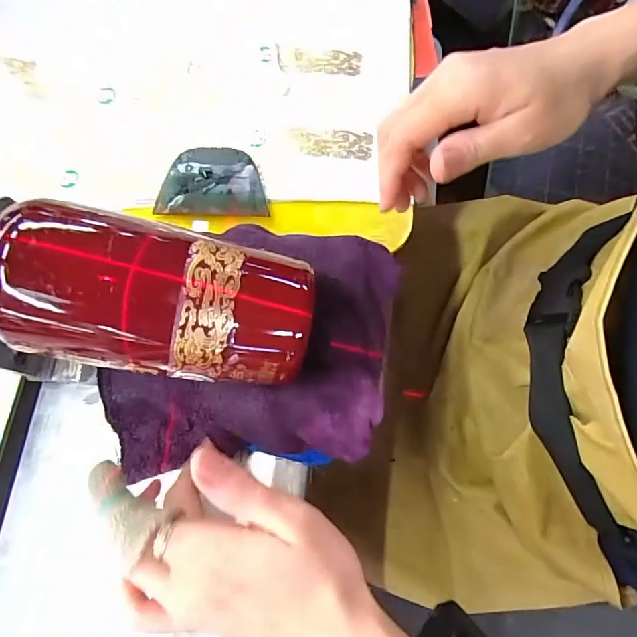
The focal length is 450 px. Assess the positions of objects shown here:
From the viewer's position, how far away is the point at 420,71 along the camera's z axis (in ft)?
1.319

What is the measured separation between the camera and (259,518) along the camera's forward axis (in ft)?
0.730

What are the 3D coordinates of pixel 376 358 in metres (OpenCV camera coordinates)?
(0.039, 0.027, 0.309)

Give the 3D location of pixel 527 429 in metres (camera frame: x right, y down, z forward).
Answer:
(0.154, 0.082, 0.336)

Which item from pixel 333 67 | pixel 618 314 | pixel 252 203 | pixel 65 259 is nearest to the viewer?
pixel 618 314

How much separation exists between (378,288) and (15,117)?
1.128 ft

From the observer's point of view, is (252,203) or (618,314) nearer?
(618,314)

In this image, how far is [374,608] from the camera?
22.5cm

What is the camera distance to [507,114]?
254 mm

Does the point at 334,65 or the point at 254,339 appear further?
the point at 334,65

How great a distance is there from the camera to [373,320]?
30.9cm

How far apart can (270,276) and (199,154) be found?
0.538ft

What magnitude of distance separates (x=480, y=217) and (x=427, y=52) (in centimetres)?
16.2

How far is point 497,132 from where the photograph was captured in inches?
9.88

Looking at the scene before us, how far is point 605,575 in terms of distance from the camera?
1.095 feet

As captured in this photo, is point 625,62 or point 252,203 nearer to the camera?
point 625,62

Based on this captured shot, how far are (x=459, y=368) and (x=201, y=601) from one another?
29.1 centimetres

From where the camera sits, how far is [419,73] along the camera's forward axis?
15.82 inches

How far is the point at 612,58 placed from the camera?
0.829 ft

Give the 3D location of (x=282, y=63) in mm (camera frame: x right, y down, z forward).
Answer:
(-31, -219, 391)

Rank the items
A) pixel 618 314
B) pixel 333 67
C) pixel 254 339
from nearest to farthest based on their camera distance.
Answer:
pixel 618 314 < pixel 254 339 < pixel 333 67

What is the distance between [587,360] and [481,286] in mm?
237

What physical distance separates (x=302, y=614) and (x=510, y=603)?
26.6cm
